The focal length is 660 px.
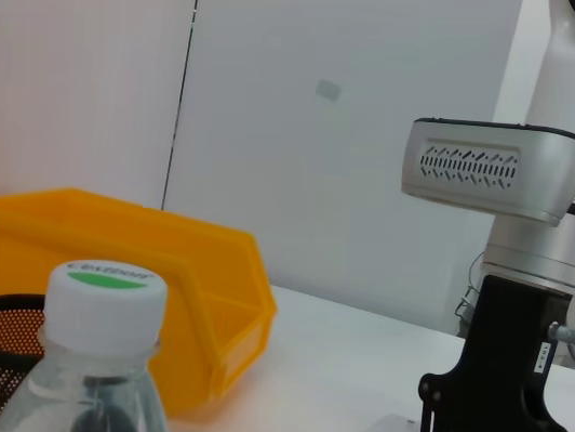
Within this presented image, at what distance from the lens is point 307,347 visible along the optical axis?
2.192ft

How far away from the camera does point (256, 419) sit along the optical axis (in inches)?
19.57

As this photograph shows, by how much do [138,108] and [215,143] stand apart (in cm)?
13.3

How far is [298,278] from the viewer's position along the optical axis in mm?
890

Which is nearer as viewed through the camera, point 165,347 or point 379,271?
point 165,347

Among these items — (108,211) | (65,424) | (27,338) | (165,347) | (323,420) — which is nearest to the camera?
(65,424)

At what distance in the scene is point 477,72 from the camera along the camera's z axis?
0.81 m

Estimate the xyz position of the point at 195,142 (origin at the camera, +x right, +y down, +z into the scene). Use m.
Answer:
(-0.127, -0.101, 0.906)

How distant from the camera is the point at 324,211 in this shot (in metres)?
0.87

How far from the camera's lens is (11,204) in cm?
52.2

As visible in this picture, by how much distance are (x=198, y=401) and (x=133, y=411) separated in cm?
27.8

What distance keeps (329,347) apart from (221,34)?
446mm

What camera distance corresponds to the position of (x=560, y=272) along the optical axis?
0.37m

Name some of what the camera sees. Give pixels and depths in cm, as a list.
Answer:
- bottle [98, 400]: 17.8 cm

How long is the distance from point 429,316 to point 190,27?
495mm

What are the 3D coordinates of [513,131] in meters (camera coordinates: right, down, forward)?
(0.119, -0.044, 0.352)

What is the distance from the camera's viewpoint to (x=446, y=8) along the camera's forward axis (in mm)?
807

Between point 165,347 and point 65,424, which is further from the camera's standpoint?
point 165,347
